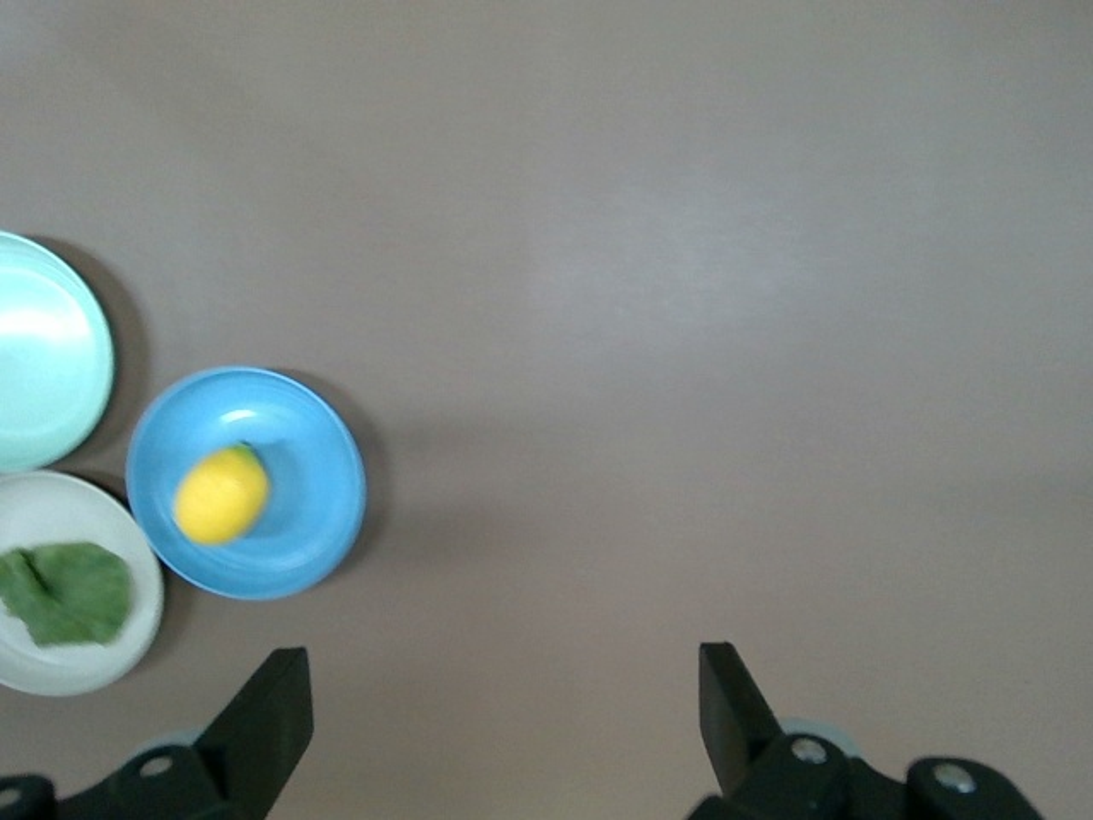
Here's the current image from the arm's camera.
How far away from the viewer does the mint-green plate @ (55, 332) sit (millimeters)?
Its depth is about 552 millimeters.
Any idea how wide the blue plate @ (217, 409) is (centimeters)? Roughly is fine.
My estimate is 20 centimeters.
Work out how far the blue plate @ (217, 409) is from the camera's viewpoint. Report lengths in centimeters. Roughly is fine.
Approximately 56 centimeters.
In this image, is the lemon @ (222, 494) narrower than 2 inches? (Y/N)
N.
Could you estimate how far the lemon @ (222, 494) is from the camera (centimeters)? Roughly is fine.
Close to 51 centimeters.
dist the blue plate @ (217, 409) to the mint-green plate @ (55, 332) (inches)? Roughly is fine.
They're about 6 inches apart.
